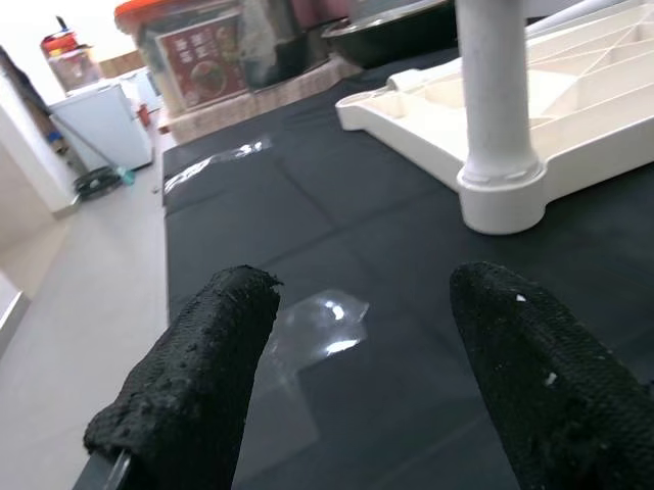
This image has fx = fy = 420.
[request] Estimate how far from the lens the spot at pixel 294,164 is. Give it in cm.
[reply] 51.3 centimeters
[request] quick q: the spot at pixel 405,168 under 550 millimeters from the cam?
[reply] yes
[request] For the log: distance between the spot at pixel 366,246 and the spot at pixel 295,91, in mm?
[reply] 895 millimeters
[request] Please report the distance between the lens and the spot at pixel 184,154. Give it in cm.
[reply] 71.6 centimeters
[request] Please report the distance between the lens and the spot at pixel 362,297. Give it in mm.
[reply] 271 millimeters
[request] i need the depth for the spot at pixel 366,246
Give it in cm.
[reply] 32.0 centimeters
